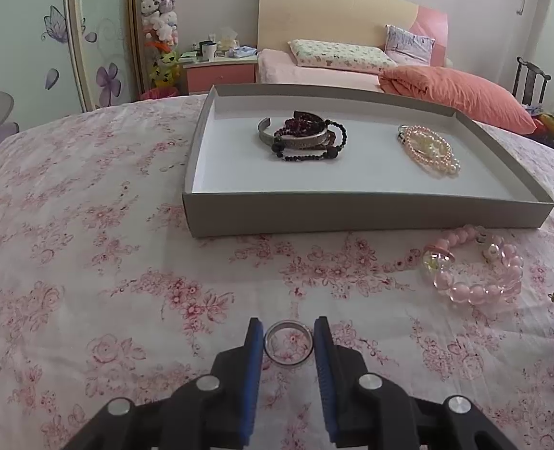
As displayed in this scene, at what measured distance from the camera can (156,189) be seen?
0.218m

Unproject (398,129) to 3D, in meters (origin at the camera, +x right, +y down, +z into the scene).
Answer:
(0.142, -0.117, 0.318)

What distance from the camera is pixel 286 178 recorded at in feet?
0.757

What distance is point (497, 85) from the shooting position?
1.078 meters

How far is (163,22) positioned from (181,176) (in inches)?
75.43

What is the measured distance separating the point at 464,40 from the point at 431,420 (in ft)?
9.561

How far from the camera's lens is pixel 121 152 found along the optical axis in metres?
0.263

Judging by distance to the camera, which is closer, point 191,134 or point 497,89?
point 191,134

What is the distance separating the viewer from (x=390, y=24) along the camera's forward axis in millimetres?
1717

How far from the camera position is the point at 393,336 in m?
0.139

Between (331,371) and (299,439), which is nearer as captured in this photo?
(331,371)

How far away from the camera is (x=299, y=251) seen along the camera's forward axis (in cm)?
17.9

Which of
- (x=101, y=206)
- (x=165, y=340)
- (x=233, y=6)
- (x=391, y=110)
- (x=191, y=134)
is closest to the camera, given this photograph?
(x=165, y=340)

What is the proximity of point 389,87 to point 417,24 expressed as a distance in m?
1.051

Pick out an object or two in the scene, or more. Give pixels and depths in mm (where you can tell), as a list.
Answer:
- orange quilt [454,91]: 986 mm
- nightstand [218,69]: 1663 mm
- grey tray [367,216]: 180 mm
- silver ring [289,349]

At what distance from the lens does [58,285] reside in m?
0.149

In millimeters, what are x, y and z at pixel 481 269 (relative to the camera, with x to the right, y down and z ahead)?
(146, 29, 174)

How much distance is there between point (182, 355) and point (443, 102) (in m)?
1.254
